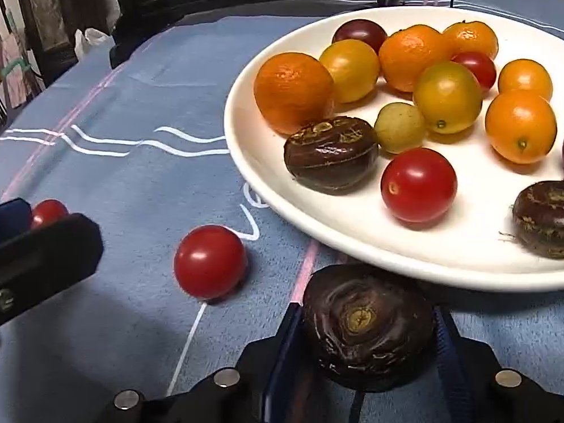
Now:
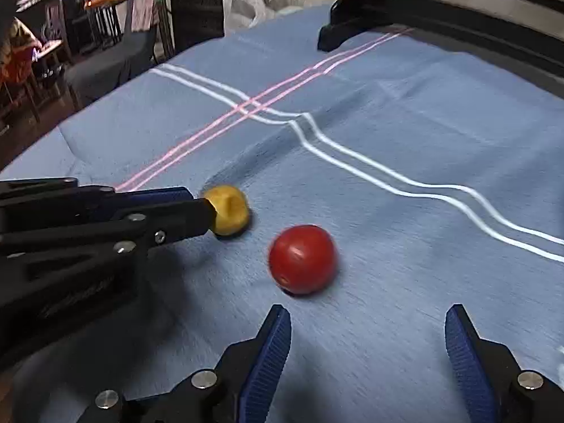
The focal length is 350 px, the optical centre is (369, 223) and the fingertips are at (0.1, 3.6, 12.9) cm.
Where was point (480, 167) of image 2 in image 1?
[186, 106]
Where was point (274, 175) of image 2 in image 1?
[49, 179]
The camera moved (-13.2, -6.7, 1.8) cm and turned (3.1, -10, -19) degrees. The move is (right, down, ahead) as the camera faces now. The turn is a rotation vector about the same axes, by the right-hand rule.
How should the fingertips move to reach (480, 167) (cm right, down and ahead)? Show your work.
Same point in image 1: (186, 106)
Lens distortion: too large to triangulate
Depth by eye ≈ 22.3 cm
Right of the camera ≈ 7.4 cm
Down from the camera ≈ -3.7 cm
From the fingertips = (right, down, depth) - fingertips = (7.4, -3.7, 22.3) - (0.1, 3.6, 12.9) = (7.3, -7.3, 9.4) cm
Between the fingers? no
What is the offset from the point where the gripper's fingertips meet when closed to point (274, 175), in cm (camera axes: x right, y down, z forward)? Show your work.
Same point in image 1: (49, 179)
Lens distortion: too large to triangulate
Depth by eye ≈ 20.8 cm
Right of the camera ≈ -5.8 cm
Down from the camera ≈ -2.9 cm
From the fingertips = (right, down, depth) - fingertips = (-5.8, -2.9, 20.8) - (0.1, 3.6, 12.9) = (-5.9, -6.5, 7.9) cm
Between the fingers? no
